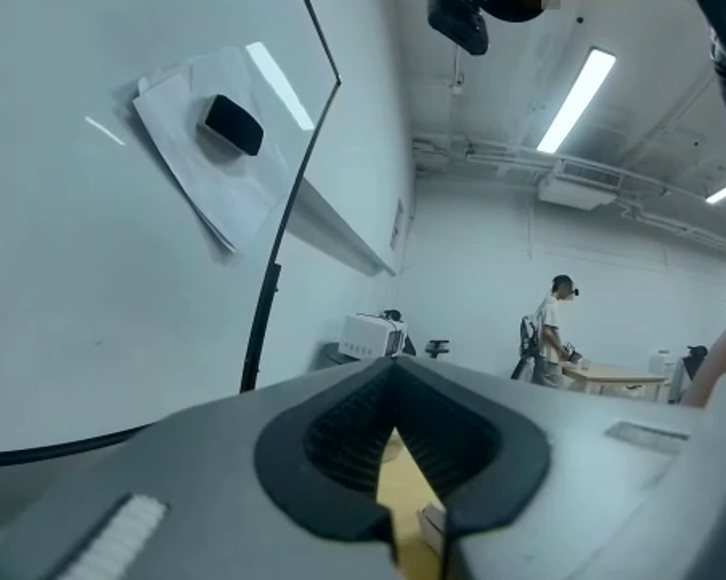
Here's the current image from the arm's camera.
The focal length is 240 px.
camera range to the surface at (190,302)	37 centimeters
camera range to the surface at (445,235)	322 centimeters
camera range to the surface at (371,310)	277 centimeters
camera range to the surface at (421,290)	326 centimeters
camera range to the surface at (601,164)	179 centimeters
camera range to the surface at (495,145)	228 centimeters
